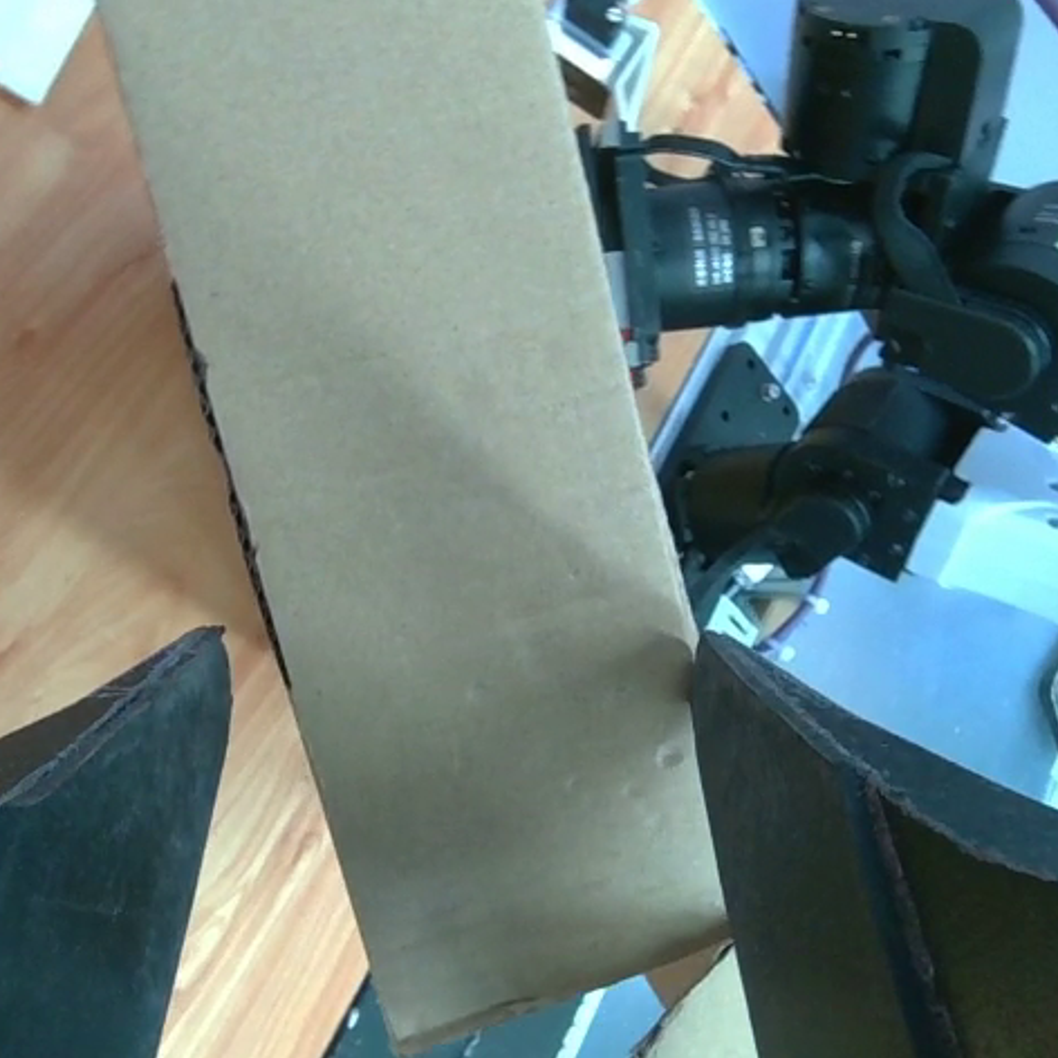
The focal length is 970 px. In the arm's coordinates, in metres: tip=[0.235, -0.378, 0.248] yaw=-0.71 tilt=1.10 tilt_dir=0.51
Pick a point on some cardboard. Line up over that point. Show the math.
Cardboard: at (348, 108)
Going straight down, the gripper lands at: (458, 646)
Offset right in the image ≈ -0.025 m
Offset up in the image ≈ 0.076 m
Image right, in the arm's axes = (cos(yaw), sin(yaw)) = (cos(-0.71), sin(-0.71)) = (0.758, -0.652)
Image up, in the arm's axes = (-sin(yaw), cos(yaw)) = (0.652, 0.758)
Move = offset right * image right + offset up * image up = -0.025 * (0.758, -0.652) + 0.076 * (0.652, 0.758) = (0.031, 0.074) m
New position = tip + move = (0.235, -0.378) + (0.031, 0.074) = (0.266, -0.304) m
Length of the move = sqrt(0.031^2 + 0.074^2) = 0.080 m
Lined up already (within 0.02 m)? 0.080 >= 0.02, so no
